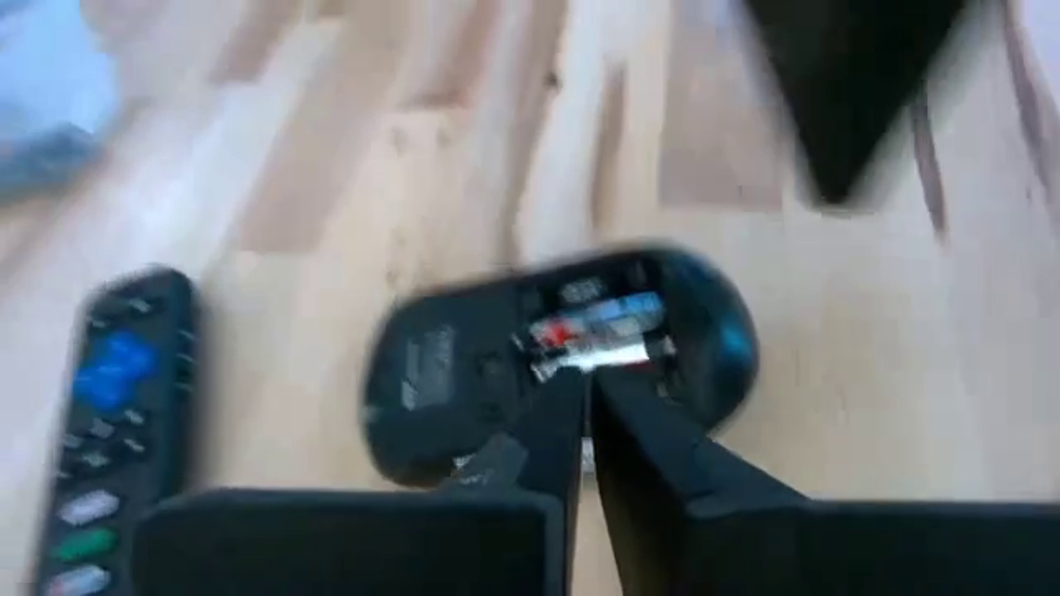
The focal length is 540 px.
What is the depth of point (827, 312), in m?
0.169
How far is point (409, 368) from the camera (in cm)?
15.3
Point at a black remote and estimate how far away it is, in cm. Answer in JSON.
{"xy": [120, 464], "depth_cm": 16.4}
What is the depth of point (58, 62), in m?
0.286
